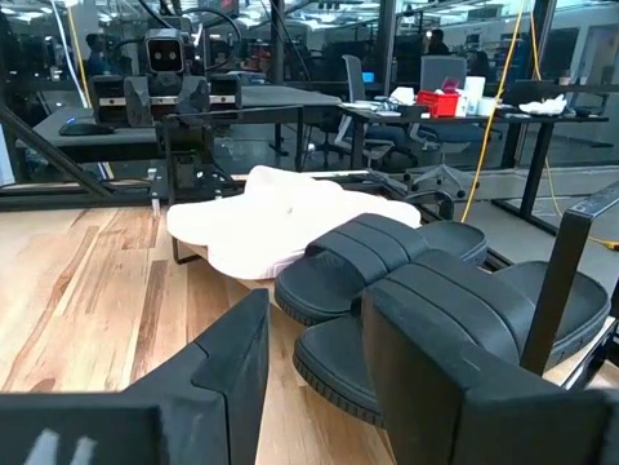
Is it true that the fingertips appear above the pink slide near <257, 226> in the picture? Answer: No.
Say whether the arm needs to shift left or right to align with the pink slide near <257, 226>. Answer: To reach the pink slide near <257, 226>, the hand has to go left.
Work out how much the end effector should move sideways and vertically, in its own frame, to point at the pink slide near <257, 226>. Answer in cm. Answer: The in-plane displacement from the gripper axis to the pink slide near <257, 226> amounts to 3.8 cm to the left and 9.8 cm down.
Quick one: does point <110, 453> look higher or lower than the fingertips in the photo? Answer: In the photo, point <110, 453> appears lower than the fingertips.
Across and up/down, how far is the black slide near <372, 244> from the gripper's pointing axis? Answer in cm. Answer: The sideways and vertical offset from the gripper's axis to the black slide near <372, 244> is 6.4 cm to the right and 7.6 cm down.
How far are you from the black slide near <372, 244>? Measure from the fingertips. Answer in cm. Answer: From the fingertips, the distance to the black slide near <372, 244> comes to 24.9 cm.
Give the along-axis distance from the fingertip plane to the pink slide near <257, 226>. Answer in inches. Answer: Ignoring sideways offset, the pink slide near <257, 226> is ahead of the fingertips along the approach axis by 13.1 in.
